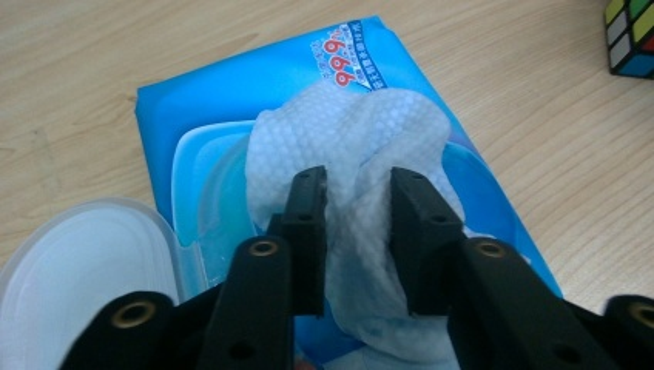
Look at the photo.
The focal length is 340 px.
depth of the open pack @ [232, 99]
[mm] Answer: 132mm
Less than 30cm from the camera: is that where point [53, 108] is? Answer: yes
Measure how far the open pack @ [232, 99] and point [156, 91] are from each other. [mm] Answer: 31mm
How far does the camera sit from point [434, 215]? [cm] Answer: 7.5cm
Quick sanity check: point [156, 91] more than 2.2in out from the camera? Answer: yes
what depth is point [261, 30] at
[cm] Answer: 23.8cm
